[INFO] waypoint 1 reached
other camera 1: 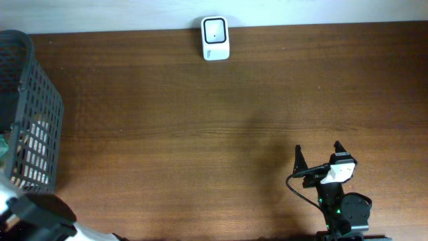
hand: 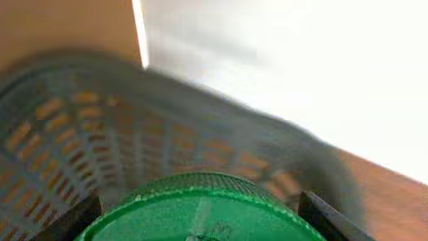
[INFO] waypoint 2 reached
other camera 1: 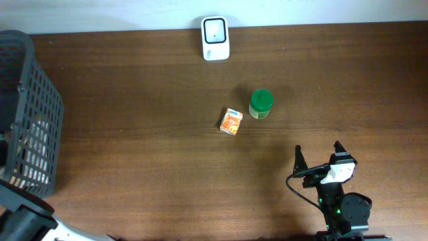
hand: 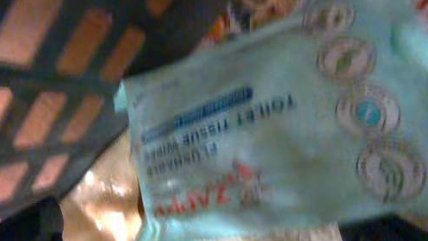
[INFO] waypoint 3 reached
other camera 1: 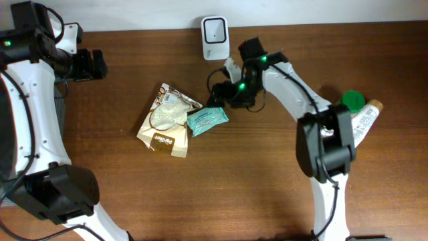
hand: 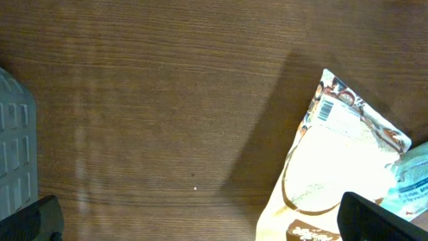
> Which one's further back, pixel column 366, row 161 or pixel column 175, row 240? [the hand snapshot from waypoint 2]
That would be pixel column 175, row 240.
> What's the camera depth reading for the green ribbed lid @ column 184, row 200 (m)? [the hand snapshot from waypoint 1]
0.061 metres.
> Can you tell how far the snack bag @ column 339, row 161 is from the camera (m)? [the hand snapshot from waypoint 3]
It's 0.325 metres away.
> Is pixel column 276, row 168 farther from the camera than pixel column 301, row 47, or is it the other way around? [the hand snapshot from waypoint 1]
The more distant is pixel column 301, row 47.
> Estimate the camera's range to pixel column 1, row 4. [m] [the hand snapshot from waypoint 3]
I'd estimate 0.302 metres.
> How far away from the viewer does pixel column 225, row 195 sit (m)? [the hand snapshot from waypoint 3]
Roughly 0.346 metres from the viewpoint.
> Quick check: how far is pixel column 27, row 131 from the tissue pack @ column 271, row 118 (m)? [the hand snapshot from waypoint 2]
The distance is about 0.091 metres.
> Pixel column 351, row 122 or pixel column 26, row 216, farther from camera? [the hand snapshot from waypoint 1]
That's pixel column 351, row 122.
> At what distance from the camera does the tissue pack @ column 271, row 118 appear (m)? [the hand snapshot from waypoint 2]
0.081 metres from the camera.
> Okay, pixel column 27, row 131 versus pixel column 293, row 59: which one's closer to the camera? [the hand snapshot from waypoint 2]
Looks like pixel column 293, row 59.
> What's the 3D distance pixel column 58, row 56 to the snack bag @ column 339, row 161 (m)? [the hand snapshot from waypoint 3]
Straight line: 0.345 metres.
